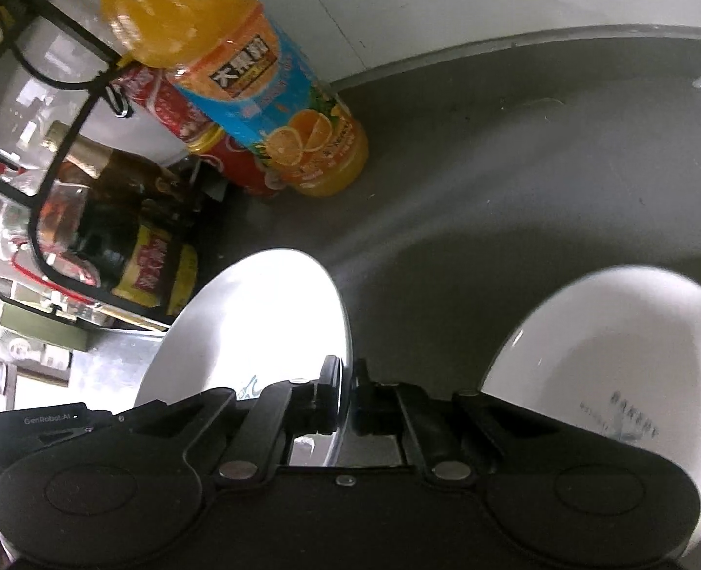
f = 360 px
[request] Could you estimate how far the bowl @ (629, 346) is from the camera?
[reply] 160 mm.
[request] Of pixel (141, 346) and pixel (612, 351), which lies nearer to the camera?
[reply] Pixel (612, 351) is in front.
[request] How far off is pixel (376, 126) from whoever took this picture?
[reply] 304 mm or so.
